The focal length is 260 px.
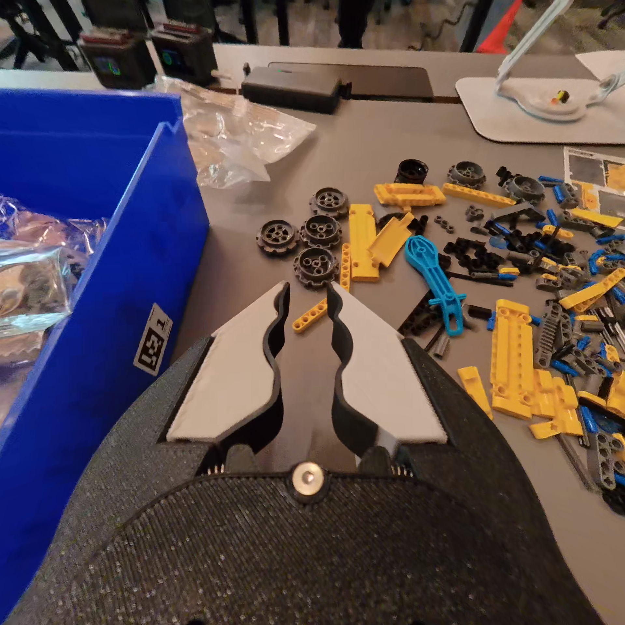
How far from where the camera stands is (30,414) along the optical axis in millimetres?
86

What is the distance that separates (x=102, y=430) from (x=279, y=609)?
127mm

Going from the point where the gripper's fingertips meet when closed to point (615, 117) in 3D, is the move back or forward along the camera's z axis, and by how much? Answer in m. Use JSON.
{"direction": "forward", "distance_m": 0.195}

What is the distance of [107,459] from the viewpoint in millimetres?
59

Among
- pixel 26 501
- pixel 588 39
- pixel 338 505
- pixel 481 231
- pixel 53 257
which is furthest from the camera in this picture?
pixel 588 39

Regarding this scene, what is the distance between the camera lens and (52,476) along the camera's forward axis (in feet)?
0.317

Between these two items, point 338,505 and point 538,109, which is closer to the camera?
point 338,505

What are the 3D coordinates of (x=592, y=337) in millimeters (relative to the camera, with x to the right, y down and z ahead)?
(213, 19, 199)

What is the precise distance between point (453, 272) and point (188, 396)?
234 millimetres

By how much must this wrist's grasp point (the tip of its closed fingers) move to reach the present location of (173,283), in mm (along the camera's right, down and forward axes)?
(-99, -6, 34)

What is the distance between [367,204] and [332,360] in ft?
0.533

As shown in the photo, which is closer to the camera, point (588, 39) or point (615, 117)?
point (615, 117)

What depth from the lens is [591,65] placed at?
42.5 centimetres

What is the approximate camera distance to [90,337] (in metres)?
0.110

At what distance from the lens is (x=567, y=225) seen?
0.837ft

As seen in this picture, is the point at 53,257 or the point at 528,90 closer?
the point at 53,257

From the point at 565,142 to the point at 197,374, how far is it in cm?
47.9

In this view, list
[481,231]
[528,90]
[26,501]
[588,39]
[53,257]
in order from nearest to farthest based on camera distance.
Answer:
[26,501] → [53,257] → [481,231] → [528,90] → [588,39]

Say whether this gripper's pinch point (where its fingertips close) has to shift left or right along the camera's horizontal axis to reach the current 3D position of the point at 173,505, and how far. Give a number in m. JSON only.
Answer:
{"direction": "left", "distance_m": 0.026}

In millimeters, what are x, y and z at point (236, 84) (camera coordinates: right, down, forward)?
(-114, -344, 395)

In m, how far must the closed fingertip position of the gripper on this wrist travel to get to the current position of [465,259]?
0.160

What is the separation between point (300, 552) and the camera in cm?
4.3

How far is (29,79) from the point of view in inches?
15.99

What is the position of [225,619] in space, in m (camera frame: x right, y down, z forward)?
(-0.012, 0.043, 0.037)

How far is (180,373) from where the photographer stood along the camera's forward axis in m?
0.080

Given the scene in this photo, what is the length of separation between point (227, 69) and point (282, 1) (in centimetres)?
153.7

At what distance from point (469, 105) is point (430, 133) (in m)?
0.090
